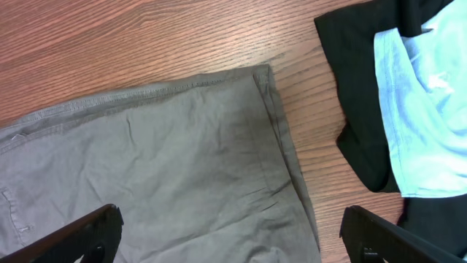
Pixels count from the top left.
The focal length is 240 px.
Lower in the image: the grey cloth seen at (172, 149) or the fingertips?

the fingertips

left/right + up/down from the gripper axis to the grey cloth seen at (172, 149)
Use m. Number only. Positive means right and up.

(-0.081, -0.085)

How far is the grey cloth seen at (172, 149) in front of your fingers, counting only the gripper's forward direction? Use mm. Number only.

208

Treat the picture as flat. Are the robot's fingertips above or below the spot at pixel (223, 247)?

above

